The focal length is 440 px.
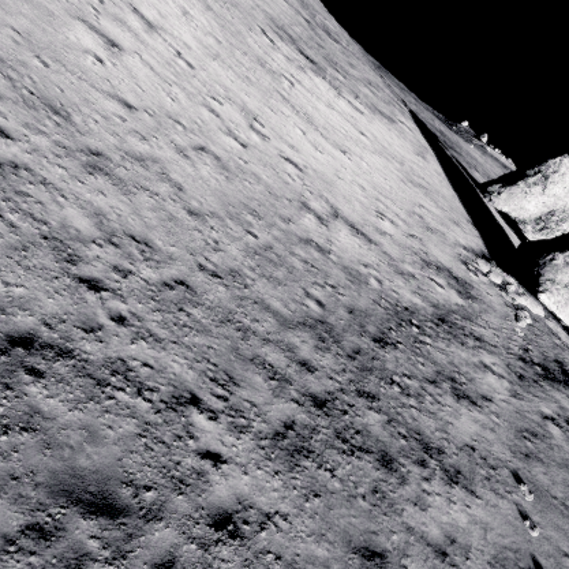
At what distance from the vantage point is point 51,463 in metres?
6.20

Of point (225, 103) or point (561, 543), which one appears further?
point (225, 103)

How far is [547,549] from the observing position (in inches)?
530

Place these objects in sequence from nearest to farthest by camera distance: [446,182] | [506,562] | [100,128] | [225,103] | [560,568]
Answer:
1. [100,128]
2. [506,562]
3. [560,568]
4. [225,103]
5. [446,182]

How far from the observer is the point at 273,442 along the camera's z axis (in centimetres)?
951

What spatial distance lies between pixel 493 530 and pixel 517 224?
29.6m

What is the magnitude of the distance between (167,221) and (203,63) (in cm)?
955

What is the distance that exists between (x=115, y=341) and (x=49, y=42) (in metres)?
9.28

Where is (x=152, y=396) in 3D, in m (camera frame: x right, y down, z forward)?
(-2.52, 2.08, 8.13)

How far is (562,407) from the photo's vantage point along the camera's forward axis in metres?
20.1

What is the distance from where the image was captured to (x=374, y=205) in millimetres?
21155

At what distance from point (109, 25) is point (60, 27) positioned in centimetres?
229

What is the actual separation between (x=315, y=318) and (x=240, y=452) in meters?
5.33

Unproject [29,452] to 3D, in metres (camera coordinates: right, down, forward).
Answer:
(-3.68, 2.40, 6.07)

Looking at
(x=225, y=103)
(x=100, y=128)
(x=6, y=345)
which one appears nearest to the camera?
(x=6, y=345)

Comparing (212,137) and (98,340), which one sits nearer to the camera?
(98,340)

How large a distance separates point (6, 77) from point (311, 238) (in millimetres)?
10503

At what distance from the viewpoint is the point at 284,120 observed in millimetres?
19674

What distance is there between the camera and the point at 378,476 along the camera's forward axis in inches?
437

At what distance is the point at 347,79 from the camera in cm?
2953

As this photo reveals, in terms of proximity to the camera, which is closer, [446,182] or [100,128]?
[100,128]

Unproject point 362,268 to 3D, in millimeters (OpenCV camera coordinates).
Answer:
(2859, -678, 16980)

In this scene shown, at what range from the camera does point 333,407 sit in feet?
37.8
